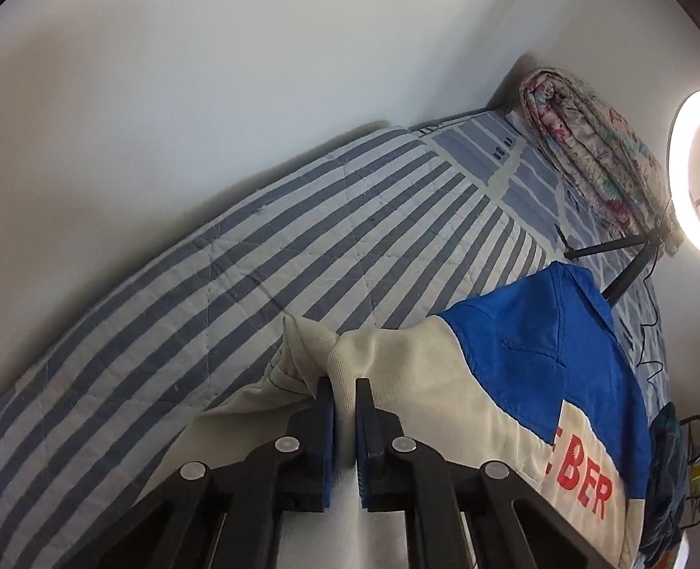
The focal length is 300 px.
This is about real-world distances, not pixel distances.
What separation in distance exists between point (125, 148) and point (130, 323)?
5.10 inches

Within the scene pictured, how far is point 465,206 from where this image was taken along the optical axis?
1.194ft

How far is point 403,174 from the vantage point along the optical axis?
0.344m

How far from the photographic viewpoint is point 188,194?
201mm

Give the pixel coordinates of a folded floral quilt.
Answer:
[593, 154]

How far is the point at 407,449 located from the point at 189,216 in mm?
233

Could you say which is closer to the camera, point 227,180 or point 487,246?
point 227,180

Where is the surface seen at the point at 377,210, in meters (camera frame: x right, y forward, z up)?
(0.027, 0.295, 0.074)

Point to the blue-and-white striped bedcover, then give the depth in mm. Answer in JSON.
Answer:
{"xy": [246, 268], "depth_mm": 234}

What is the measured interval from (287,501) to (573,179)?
1067 mm

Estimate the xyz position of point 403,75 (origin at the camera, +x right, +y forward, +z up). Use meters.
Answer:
(0.074, 0.329, 0.282)

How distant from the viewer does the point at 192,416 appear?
17.4cm

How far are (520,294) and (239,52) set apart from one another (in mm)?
341

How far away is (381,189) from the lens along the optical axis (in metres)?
0.318

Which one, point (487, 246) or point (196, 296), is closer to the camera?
point (196, 296)

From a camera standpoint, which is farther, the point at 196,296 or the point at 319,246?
the point at 319,246

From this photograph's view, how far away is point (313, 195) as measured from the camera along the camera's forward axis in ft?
0.940

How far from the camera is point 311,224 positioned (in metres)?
0.266

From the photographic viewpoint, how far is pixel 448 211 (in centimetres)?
33.9
